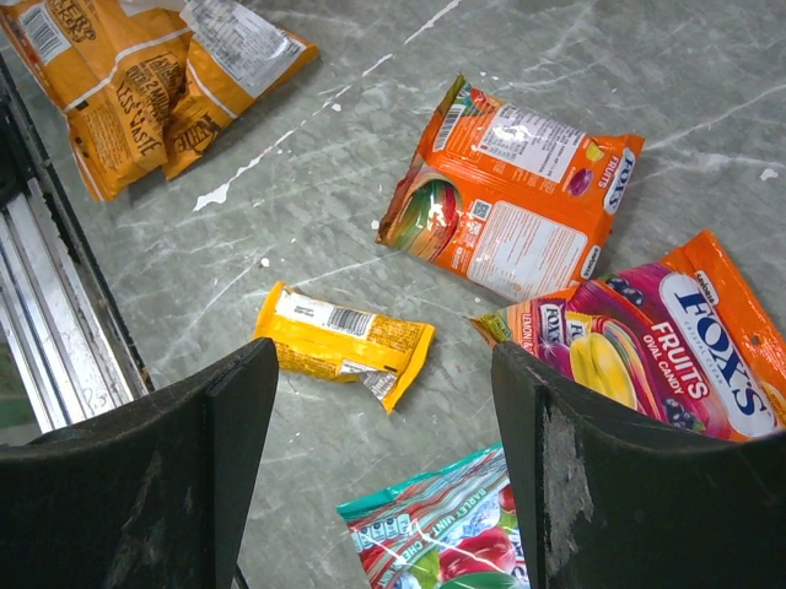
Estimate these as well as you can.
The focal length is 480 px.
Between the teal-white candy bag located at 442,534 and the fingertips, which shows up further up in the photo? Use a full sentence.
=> The fingertips are further up in the photo.
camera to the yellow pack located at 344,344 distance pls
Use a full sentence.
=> Seen from the camera, the yellow pack located at 344,344 lies at a depth of 334 millimetres.
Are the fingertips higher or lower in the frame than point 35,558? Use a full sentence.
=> The fingertips are higher in the frame.
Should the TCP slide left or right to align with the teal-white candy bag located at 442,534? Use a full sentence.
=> Relative to the end effector, the teal-white candy bag located at 442,534 falls on the right.
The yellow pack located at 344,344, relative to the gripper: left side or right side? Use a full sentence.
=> For alignment with the yellow pack located at 344,344, the direction of travel is left.
